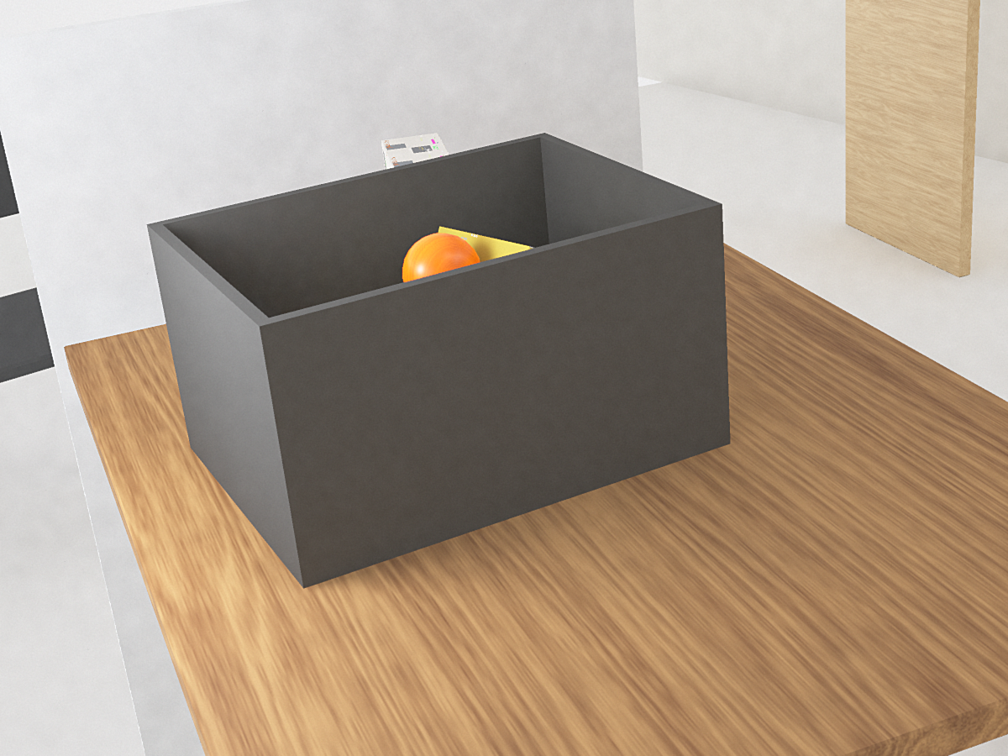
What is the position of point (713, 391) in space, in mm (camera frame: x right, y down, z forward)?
(179, 12, 1309)

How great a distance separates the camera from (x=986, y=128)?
5.054 m

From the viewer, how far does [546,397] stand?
4.035ft

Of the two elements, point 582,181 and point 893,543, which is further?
point 582,181

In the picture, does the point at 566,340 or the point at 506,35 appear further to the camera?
the point at 506,35

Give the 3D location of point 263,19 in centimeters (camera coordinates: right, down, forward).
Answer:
(-27.5, -41.0, 174.9)

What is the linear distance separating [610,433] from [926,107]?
3125 millimetres

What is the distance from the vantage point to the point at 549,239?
152.3 centimetres

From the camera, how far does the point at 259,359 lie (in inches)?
43.97

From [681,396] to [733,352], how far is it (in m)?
0.237

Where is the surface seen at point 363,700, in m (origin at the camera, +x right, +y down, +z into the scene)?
(-0.096, 0.220, 1.042)

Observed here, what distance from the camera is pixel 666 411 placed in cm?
129.2

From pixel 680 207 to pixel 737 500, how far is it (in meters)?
0.250

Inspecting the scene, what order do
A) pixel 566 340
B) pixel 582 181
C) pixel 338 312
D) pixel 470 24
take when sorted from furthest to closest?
pixel 470 24
pixel 582 181
pixel 566 340
pixel 338 312

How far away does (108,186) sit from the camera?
1.751 meters

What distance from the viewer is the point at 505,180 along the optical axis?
1.479m

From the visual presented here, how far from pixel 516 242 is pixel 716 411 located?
30.3 cm

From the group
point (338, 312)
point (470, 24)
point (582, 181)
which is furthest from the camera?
point (470, 24)

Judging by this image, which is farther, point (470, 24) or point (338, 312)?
point (470, 24)

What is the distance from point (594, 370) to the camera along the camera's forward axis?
1243mm

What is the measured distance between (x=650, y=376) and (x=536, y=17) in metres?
0.748

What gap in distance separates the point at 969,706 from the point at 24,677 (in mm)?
2197

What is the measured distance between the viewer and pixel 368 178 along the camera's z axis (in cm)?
141.2
